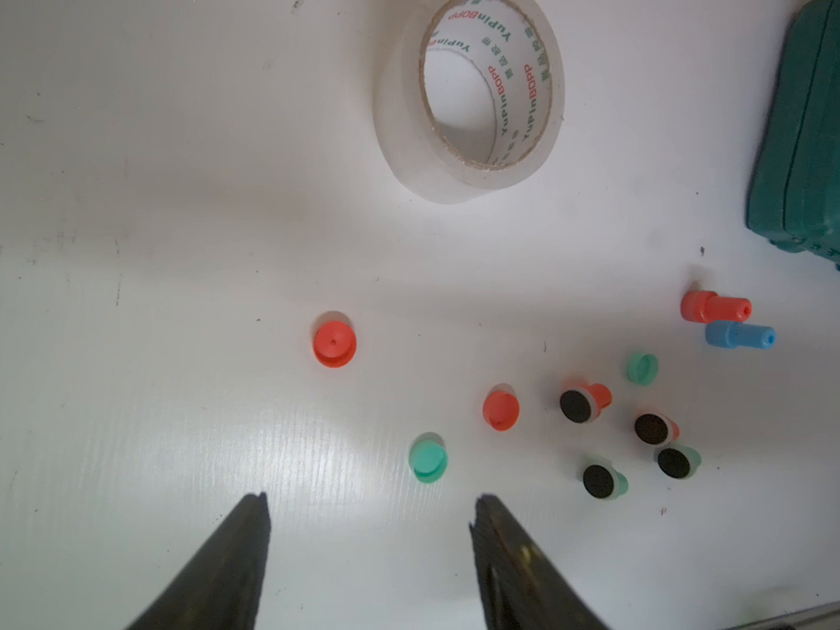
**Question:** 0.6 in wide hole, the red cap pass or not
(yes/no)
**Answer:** no

